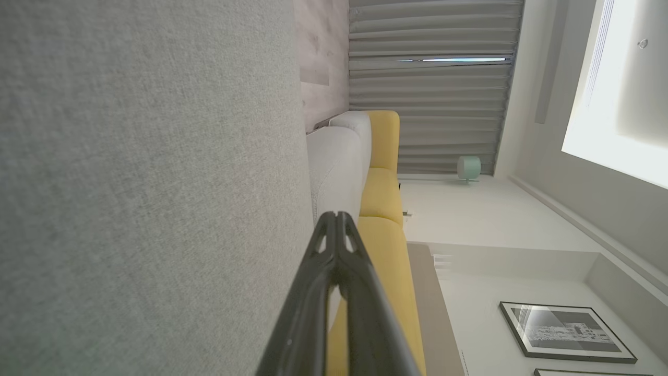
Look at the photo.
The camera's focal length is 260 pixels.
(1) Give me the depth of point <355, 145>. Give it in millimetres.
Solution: 1332 millimetres
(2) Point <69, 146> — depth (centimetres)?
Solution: 8.5 centimetres
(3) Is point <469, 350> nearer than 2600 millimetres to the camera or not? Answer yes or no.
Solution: yes
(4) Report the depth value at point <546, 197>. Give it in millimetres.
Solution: 2662 millimetres
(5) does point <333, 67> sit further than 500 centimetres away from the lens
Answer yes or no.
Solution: no
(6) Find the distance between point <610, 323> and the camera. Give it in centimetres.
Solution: 153.0 centimetres
